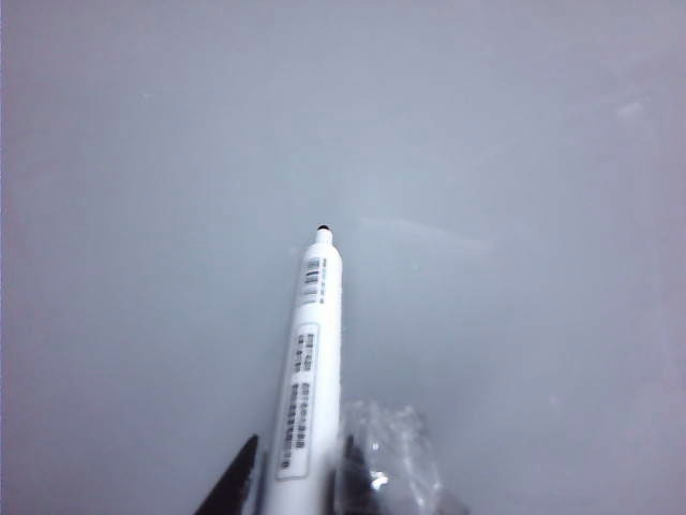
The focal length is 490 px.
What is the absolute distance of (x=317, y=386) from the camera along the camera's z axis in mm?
111

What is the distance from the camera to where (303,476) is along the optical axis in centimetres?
8.4
